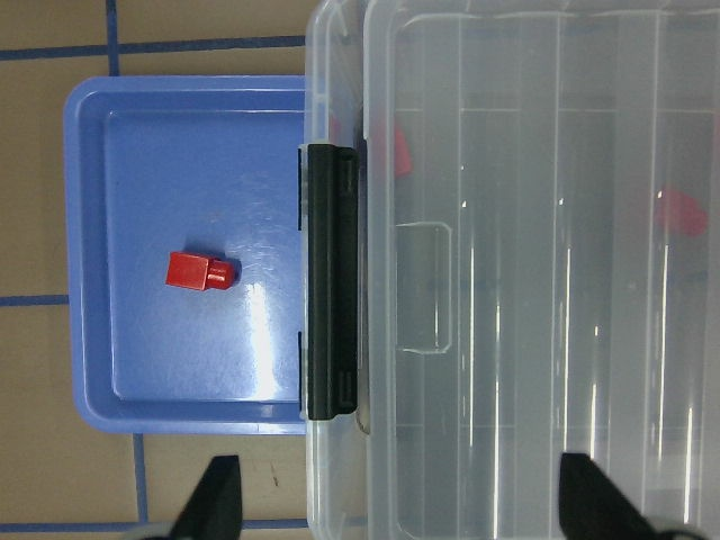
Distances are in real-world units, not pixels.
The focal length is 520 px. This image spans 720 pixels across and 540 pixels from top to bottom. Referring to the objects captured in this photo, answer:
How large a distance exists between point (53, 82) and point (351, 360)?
1.342 ft

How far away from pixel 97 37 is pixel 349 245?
35.9 centimetres

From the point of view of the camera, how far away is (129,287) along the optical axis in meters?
0.51

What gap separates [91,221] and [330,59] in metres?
0.30

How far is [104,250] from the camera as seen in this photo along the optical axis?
0.50 meters

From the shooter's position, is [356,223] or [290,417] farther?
[290,417]

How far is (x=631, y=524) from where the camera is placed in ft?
0.36

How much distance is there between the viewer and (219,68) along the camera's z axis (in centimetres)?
49.5

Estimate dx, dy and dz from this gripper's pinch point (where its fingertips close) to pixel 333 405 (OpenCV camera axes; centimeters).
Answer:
(-3.2, 3.0, 17.6)

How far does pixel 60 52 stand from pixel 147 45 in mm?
86

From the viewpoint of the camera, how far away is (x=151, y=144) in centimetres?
49.8

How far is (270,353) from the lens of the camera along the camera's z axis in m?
0.51

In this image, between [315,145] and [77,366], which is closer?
[315,145]

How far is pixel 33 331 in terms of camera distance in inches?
20.25

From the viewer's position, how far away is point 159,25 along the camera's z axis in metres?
0.49

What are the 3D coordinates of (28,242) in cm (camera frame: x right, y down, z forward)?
(-32.9, -2.7, 50.8)

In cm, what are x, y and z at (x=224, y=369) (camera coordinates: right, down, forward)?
(-13.8, 9.8, 51.0)

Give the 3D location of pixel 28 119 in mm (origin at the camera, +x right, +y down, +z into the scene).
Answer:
(-325, -145, 502)

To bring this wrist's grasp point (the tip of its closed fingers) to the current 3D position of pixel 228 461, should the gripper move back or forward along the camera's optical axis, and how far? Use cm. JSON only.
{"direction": "back", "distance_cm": 2.3}

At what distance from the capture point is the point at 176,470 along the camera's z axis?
0.52m

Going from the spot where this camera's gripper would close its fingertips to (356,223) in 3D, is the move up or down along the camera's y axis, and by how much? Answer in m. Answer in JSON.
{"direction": "up", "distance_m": 0.088}

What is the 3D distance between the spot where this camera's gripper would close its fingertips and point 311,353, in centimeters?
18.2

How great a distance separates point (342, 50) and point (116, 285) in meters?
0.33

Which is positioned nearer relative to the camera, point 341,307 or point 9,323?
point 341,307

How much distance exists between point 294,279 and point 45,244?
0.25 m
